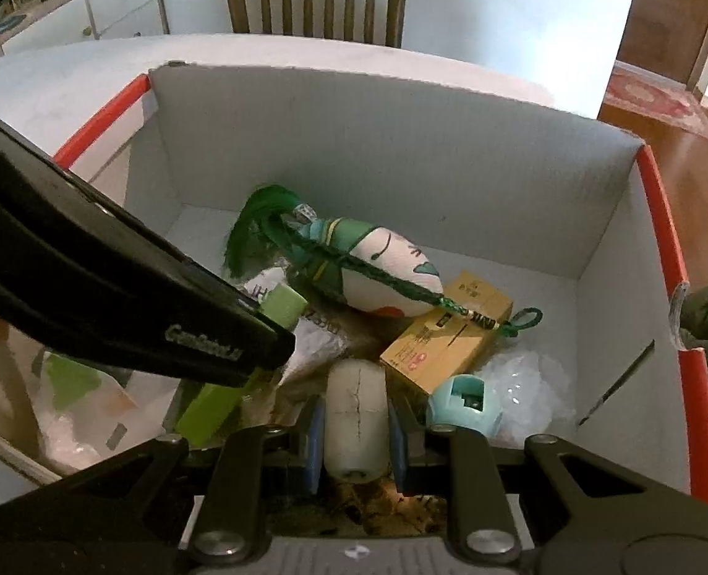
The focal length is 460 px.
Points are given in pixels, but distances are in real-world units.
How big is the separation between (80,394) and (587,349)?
250 millimetres

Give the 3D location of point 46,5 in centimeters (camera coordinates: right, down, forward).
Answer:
(-71.7, -66.3, 74.8)

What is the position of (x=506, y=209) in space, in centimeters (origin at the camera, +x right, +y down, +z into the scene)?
(8.5, -4.4, 24.8)

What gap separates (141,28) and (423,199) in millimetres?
1245

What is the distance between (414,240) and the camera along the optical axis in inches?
11.17

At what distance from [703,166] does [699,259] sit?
737mm

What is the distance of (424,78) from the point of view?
17.08 inches

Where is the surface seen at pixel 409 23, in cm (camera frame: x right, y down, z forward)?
(14.3, -69.1, 106.7)

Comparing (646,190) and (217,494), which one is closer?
(217,494)

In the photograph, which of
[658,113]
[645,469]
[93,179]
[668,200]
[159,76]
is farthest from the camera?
[658,113]

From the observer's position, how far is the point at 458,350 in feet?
0.673

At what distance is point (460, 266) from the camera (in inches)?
10.85

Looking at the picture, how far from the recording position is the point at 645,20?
195.2 cm

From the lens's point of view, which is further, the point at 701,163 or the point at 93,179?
the point at 701,163

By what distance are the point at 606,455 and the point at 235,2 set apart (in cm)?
118.9

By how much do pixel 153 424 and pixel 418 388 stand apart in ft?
0.384

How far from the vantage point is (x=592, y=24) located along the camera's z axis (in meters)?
0.918

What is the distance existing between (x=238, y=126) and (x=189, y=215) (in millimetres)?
84

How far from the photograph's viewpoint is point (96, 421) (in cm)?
17.3

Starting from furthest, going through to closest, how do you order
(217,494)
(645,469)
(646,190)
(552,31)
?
(552,31) > (646,190) > (645,469) > (217,494)

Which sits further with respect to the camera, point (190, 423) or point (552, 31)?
point (552, 31)

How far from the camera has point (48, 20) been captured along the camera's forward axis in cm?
73.6

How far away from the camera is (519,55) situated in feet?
3.456
